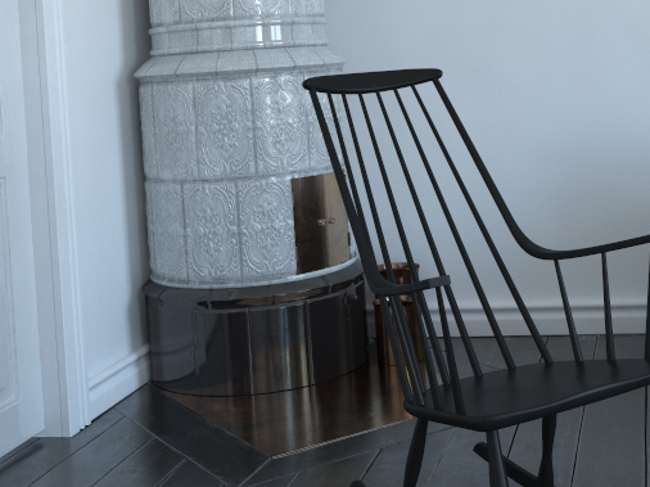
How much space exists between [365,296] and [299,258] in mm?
406

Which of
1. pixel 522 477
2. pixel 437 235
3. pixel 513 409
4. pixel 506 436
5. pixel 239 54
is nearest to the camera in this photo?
pixel 513 409

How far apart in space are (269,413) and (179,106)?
3.25 feet

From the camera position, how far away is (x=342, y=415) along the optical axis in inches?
136

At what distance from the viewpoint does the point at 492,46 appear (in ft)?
13.2

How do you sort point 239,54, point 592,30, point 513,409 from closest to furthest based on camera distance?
point 513,409
point 239,54
point 592,30

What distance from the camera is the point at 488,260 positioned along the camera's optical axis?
4156 millimetres

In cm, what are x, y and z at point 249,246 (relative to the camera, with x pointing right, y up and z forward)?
(-24, 0, 369)

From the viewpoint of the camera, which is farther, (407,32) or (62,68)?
(407,32)

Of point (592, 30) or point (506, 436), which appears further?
point (592, 30)

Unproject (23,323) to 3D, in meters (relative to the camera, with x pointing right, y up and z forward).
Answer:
(-0.85, -0.21, 3.39)

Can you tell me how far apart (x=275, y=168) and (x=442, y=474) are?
118 centimetres

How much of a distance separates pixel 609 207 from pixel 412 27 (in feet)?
3.15

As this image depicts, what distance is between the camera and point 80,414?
3.55 m

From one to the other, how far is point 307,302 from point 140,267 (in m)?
0.63

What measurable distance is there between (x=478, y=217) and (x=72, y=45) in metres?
1.53

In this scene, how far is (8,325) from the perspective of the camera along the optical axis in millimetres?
3330

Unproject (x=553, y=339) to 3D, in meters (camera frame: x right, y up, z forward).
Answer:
(0.80, -0.34, 4.06)

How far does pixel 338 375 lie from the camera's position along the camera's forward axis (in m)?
3.84

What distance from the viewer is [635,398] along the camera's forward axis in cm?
335

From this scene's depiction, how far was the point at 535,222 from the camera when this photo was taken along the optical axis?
4.09m

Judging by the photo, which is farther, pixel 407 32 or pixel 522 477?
pixel 407 32

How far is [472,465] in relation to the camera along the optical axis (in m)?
2.97
